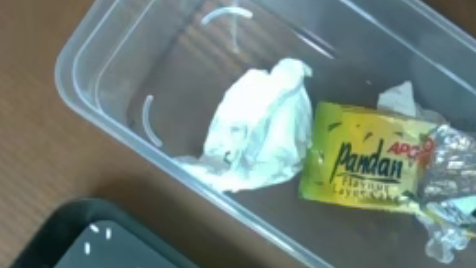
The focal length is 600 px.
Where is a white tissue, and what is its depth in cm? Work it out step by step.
Location: (259, 131)
Edges: (222, 100), (303, 160)
Apparent size = √((303 - 222)² + (160 - 100)²) = 101 px
Physical size ≈ 5.6 cm
Distance from the camera = focal length × physical size / apparent size = 600 × 5.6 / 101 = 33.3 cm
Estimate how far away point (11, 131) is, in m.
0.345
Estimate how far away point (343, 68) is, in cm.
37.6
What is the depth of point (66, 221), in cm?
33.7
